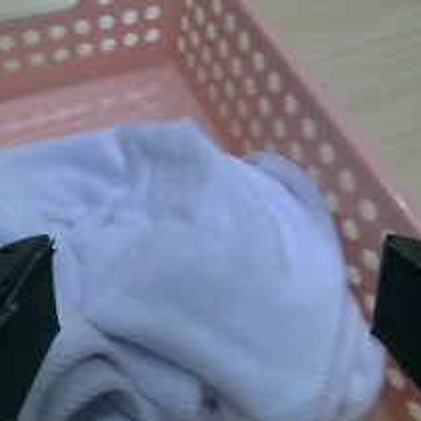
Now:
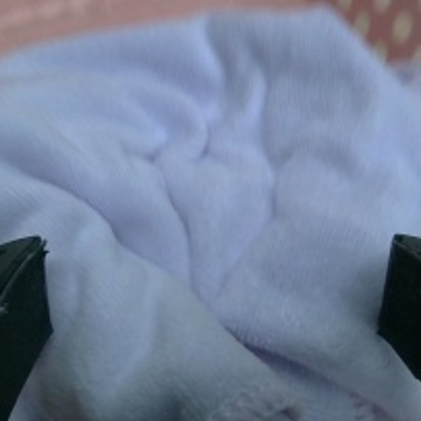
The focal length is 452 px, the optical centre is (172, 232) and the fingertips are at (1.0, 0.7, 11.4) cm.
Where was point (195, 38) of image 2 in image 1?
[108, 141]
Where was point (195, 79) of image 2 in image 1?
[107, 170]
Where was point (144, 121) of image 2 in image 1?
[68, 199]
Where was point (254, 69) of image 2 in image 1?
[143, 160]
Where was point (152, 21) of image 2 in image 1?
[85, 134]
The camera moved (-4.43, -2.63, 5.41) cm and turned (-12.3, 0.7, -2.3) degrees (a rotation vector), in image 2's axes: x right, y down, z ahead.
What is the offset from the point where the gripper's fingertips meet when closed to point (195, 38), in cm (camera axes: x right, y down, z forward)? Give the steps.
Match in image 1: (108, 141)
Lens distortion: small
With the camera's turn undone = (108, 141) rotated by (12.3, -0.7, 2.3) degrees = (104, 31)
Shift in x = 104 - 195 = -91 px
Pixels from centre = 104 - 172 = -68 px
Depth = (focal length · move right - pixels from centre · move ahead) / shift = (452 · (-4.43) - (-68) · 5.41) / (-91) = (-2002.36 - (-367.88)) / (-91) = -1634.48 / (-91) = 18.0 cm
Right of the camera = (x - centre x) · depth / focal length = (195 - 172) · 18.0 / 452 = 0.9 cm
Down from the camera = (y - centre y) · depth / focal length = (38 - 232) · 18.0 / 452 = -7.7 cm
Offset = (right, down, depth) - fingertips = (0.9, -7.7, 18.0) - (1.0, 0.7, 11.4) = (-0.1, -8.4, 6.6) cm
If I closed now, would that point be between the fingertips? no
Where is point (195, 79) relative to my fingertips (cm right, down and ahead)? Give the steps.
Match in image 1: (107, 170)
Lens distortion: small
With the camera's turn undone = (107, 170) rotated by (12.3, -0.7, 2.3) degrees = (102, 63)
Shift in x = 102 - 195 = -93 px
Pixels from centre = 102 - 172 = -70 px
Depth = (focal length · move right - pixels from centre · move ahead) / shift = (452 · (-4.43) - (-70) · 5.41) / (-93) = (-2002.36 - (-378.7)) / (-93) = -1623.66 / (-93) = 17.5 cm
Right of the camera = (x - centre x) · depth / focal length = (195 - 172) · 17.5 / 452 = 0.9 cm
Down from the camera = (y - centre y) · depth / focal length = (79 - 232) · 17.5 / 452 = -5.9 cm
Offset = (right, down, depth) - fingertips = (0.9, -5.9, 17.5) - (1.0, 0.7, 11.4) = (-0.1, -6.6, 6.1) cm
If I closed now, would that point be between the fingertips? no
